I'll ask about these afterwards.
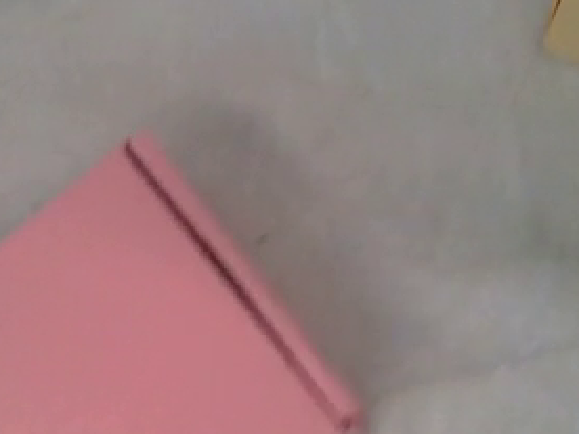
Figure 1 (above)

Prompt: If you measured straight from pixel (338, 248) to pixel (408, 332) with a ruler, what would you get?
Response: Best guess: 3.3 centimetres.

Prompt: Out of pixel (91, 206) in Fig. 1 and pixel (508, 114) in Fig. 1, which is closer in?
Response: Pixel (91, 206) in Fig. 1, by the look of it.

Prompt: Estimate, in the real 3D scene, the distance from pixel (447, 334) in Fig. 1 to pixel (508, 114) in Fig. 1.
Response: About 7.1 centimetres.

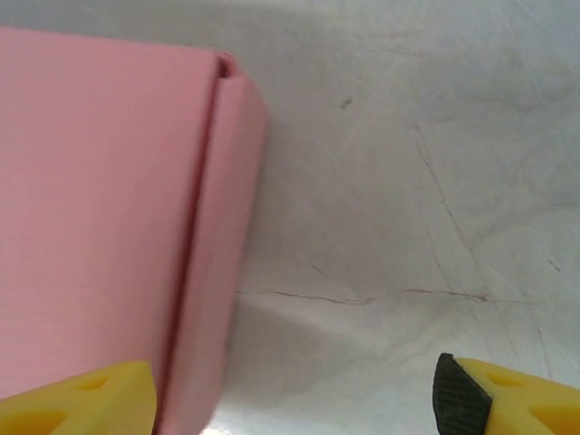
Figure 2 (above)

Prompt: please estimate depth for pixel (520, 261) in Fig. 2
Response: Maybe 13.5 centimetres.

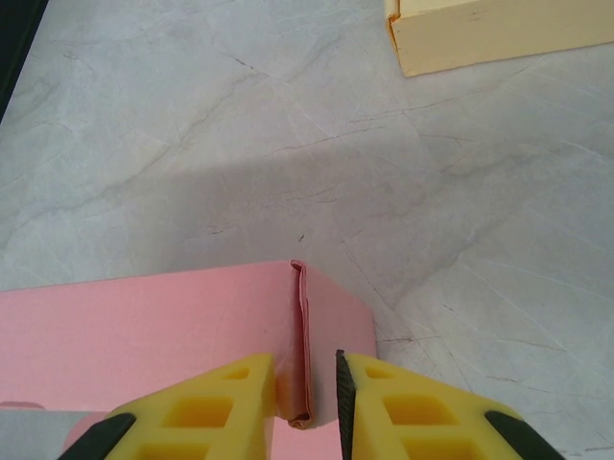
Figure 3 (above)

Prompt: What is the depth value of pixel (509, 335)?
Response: Depth: 16.1 centimetres.

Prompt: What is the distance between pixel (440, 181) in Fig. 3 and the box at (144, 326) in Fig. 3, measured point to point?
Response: About 14.6 centimetres, straight-line.

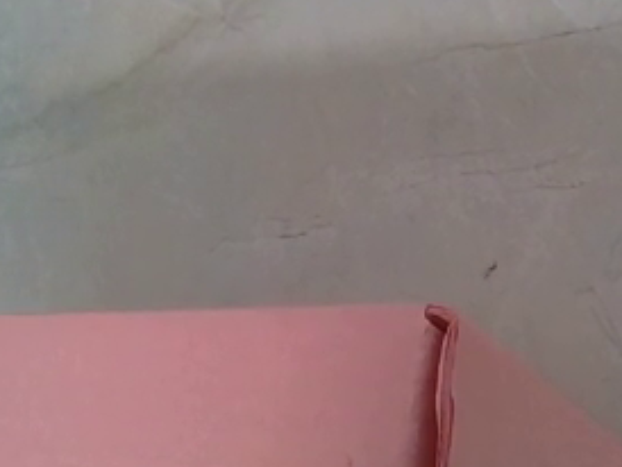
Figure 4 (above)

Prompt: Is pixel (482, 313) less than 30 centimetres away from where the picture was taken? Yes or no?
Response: yes

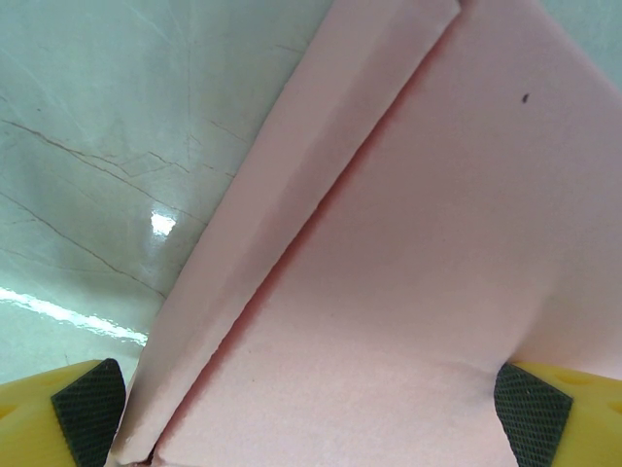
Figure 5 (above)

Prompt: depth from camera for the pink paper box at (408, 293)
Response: 7.4 centimetres, roughly.

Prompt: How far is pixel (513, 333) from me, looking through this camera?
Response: Close to 8.6 centimetres.

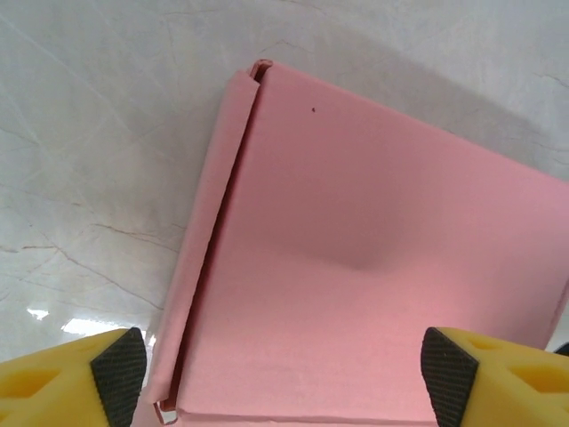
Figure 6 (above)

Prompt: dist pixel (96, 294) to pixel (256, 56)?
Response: 10.9 centimetres or so.

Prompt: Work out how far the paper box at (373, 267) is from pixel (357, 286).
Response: Straight line: 1.0 centimetres.

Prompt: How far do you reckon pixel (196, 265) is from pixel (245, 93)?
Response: Approximately 6.4 centimetres.

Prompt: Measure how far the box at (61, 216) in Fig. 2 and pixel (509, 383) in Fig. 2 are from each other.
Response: It's about 10.9 centimetres.

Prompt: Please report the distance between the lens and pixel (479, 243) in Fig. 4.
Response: Maybe 20.4 centimetres.

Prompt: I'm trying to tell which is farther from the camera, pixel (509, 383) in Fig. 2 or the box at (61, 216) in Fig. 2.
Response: The box at (61, 216) in Fig. 2 lies farther out.

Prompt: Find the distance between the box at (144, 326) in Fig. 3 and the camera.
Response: It's about 11.3 centimetres away.

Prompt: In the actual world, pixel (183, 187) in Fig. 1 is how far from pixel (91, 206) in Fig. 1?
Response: About 2.7 centimetres apart.

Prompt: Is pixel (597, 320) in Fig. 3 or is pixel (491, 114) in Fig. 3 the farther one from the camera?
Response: Probably pixel (491, 114) in Fig. 3.

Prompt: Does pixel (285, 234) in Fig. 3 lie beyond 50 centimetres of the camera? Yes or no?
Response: no

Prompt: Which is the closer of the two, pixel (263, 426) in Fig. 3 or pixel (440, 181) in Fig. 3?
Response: Pixel (263, 426) in Fig. 3, by the look of it.

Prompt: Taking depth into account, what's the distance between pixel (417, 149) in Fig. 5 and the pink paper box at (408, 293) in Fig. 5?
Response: Roughly 2.8 centimetres in a straight line.

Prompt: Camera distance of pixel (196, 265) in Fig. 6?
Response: 13.0 centimetres.

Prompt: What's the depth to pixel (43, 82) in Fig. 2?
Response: Around 11.6 centimetres.

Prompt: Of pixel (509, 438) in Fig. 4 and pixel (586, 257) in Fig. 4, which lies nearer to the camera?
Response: Pixel (509, 438) in Fig. 4 is nearer.

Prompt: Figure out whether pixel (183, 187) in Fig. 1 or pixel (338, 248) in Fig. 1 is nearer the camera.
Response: That's pixel (183, 187) in Fig. 1.

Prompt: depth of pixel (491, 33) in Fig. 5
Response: That's 5.5 centimetres.

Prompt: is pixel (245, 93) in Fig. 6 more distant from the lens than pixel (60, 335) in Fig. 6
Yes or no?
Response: no

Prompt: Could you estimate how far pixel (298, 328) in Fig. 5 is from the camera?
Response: Its depth is about 7.2 centimetres.

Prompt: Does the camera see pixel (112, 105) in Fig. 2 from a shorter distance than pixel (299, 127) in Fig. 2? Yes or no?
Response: yes

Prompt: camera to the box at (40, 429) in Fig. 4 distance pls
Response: The camera is 12.3 centimetres from the box at (40, 429) in Fig. 4.

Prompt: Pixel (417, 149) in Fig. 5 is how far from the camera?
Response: The camera is 6.1 centimetres from pixel (417, 149) in Fig. 5.

